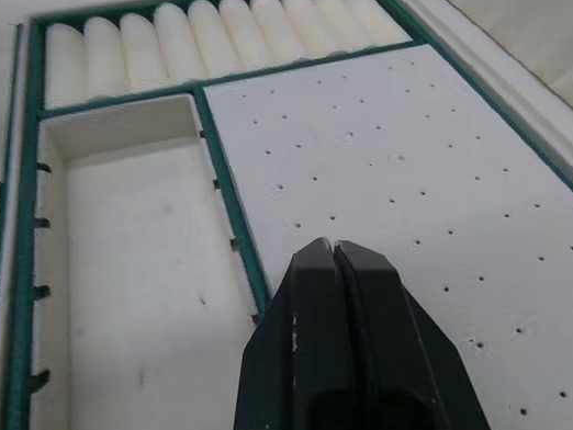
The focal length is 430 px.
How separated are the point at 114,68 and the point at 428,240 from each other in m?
0.122

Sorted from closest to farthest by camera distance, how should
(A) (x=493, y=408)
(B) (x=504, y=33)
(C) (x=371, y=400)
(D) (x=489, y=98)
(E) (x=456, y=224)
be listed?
(C) (x=371, y=400)
(A) (x=493, y=408)
(E) (x=456, y=224)
(D) (x=489, y=98)
(B) (x=504, y=33)

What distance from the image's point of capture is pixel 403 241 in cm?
10.8

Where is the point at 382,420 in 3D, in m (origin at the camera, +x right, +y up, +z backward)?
(0.012, -0.026, -0.053)

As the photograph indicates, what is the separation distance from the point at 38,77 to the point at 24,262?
8.2cm

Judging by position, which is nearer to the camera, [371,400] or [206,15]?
[371,400]

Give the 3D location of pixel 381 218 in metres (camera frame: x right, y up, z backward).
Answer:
(0.025, -0.001, -0.111)

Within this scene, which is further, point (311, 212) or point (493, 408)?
point (311, 212)

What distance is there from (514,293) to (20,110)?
15.3 cm

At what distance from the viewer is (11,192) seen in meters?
0.114

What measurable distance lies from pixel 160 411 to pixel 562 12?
176 mm

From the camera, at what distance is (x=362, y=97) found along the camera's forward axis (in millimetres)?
138

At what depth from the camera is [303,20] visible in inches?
6.80

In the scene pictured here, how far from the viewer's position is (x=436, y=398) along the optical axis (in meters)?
0.058

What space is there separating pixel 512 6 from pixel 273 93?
105 millimetres

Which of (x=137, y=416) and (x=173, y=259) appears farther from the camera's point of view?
(x=173, y=259)

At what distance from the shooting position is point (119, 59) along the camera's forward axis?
0.159 meters

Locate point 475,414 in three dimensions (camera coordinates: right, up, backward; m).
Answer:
(0.026, -0.027, -0.057)

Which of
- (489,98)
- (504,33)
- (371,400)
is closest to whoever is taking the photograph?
(371,400)

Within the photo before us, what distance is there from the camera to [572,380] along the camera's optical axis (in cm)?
8.8

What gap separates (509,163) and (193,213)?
93 millimetres

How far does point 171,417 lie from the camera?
96mm

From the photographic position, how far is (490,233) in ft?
0.357
